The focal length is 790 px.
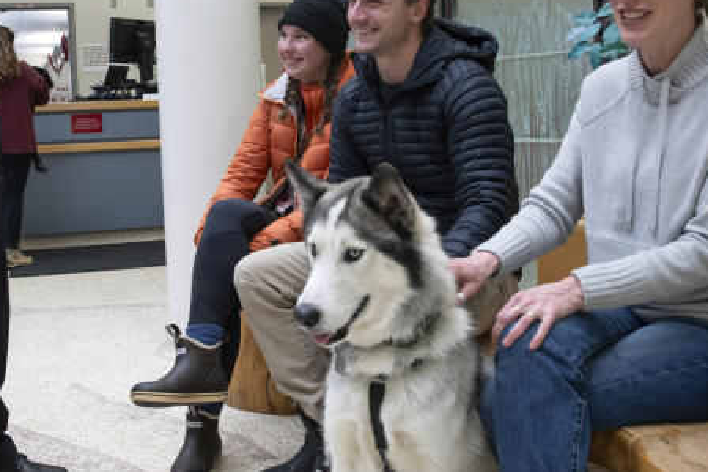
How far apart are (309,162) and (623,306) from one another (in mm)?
1195

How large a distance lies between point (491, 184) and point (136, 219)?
483cm

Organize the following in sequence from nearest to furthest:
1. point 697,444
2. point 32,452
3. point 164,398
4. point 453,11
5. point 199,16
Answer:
point 697,444, point 164,398, point 32,452, point 199,16, point 453,11

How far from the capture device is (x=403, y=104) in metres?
1.96

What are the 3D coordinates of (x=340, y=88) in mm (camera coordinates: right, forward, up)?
(-43, 2190, 415)

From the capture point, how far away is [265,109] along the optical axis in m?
2.53

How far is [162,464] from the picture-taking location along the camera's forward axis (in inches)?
90.7

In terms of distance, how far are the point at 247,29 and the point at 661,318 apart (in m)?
2.09

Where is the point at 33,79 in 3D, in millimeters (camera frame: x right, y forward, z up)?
(-2381, 5519, 1162)

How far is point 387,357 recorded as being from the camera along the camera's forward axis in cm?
144

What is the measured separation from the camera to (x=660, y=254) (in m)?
1.38

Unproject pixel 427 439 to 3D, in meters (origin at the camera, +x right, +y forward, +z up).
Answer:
(0.12, 1.41, -0.35)

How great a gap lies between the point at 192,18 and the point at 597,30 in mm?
1477

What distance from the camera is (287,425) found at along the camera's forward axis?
2.64 metres

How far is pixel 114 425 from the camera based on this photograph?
2591 millimetres

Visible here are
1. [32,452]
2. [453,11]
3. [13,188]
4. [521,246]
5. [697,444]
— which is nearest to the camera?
[697,444]

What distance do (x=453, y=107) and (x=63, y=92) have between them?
7362 millimetres

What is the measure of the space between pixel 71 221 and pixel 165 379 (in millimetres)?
4392

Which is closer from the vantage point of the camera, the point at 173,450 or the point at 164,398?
the point at 164,398

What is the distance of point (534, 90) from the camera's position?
360cm

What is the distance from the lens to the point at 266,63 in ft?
34.3

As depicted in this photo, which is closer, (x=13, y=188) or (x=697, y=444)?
(x=697, y=444)
